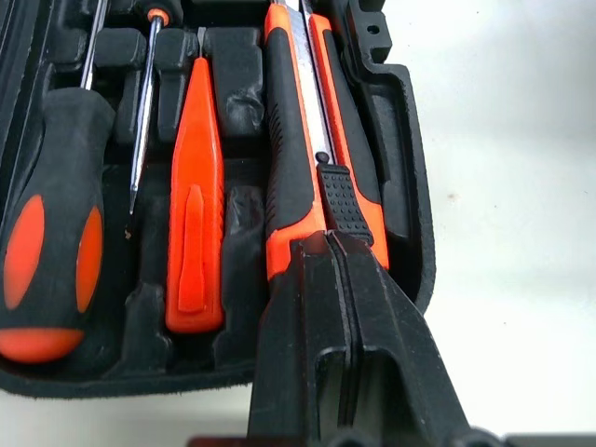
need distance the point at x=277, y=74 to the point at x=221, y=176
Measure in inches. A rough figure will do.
2
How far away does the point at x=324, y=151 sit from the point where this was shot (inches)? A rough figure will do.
5
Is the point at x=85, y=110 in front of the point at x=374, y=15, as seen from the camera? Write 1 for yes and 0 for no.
1
